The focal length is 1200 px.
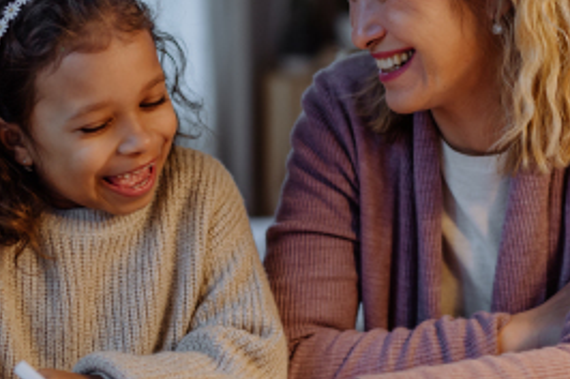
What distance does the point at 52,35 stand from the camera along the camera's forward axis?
1174 millimetres

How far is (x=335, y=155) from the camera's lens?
145 cm

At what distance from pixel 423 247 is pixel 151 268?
34 centimetres

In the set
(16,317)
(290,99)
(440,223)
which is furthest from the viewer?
(290,99)

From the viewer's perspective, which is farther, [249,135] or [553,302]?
[249,135]

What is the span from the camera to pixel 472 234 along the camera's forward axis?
56.3 inches

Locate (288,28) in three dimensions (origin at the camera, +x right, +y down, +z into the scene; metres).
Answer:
(0.01, -0.56, 4.20)

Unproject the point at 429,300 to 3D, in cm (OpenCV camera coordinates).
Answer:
(17, 13, 140)

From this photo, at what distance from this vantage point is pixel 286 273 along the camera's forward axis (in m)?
1.38

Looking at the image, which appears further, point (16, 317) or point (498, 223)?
point (498, 223)

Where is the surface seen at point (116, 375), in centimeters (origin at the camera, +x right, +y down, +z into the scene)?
(-15, 17, 108)

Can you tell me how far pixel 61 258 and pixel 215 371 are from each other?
0.67 ft

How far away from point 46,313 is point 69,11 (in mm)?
303

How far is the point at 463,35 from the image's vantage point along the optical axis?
135 cm

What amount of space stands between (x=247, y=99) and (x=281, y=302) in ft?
9.60

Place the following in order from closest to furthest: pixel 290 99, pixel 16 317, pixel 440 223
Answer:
1. pixel 16 317
2. pixel 440 223
3. pixel 290 99

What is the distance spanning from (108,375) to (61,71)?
302mm

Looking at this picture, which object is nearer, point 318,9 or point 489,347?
point 489,347

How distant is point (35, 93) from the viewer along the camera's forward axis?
1.20 meters

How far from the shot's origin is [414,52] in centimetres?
133

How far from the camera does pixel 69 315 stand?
121cm

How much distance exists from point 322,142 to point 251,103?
2.87 meters

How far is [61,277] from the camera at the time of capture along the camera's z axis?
1212 millimetres
